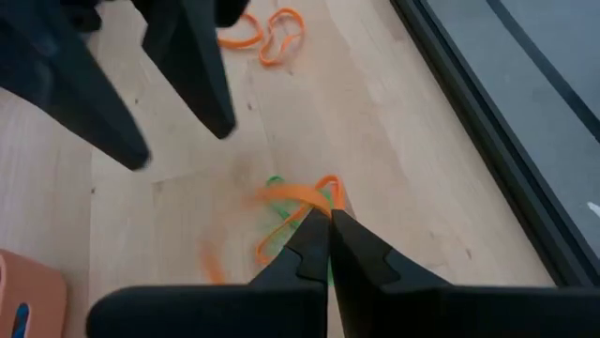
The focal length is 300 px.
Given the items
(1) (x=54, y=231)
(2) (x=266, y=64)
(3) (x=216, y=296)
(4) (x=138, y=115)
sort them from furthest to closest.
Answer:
(2) (x=266, y=64), (4) (x=138, y=115), (1) (x=54, y=231), (3) (x=216, y=296)

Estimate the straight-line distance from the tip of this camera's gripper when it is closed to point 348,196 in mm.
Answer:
120

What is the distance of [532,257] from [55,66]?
273mm

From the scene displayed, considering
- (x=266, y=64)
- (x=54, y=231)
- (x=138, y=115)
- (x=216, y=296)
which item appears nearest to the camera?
(x=216, y=296)

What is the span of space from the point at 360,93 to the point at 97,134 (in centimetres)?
21.7

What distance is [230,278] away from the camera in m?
0.203

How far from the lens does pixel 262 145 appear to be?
247 millimetres

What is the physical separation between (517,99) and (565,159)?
0.065 metres

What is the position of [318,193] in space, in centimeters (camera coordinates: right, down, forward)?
(1.3, 1.8, 22.7)

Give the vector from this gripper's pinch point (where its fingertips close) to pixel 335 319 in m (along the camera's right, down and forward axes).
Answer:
(0.011, 0.076, 0.082)

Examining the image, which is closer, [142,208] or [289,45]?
[142,208]

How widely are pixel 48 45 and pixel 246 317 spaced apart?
96 millimetres

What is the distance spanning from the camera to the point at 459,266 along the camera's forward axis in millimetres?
204

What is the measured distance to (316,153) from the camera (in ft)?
0.796

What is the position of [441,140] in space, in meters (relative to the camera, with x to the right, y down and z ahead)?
(0.114, -0.024, 0.246)

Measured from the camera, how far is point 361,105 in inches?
10.32

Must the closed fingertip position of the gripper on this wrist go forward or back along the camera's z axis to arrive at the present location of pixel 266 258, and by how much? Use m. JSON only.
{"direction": "forward", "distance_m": 0.099}

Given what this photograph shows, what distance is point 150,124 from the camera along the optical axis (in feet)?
0.840

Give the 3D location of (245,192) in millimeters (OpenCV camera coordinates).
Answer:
(-42, 17, 229)

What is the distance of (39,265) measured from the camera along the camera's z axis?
0.594ft

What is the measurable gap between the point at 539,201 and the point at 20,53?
27.5cm

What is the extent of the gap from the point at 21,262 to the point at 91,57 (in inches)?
5.56

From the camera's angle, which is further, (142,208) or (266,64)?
(266,64)

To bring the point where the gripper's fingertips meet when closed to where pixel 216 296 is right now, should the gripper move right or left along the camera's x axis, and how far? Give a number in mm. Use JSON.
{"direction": "left", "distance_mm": 20}

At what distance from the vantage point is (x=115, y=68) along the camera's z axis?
28.3 cm

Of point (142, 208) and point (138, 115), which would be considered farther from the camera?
point (138, 115)

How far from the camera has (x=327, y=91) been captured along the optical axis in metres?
0.269
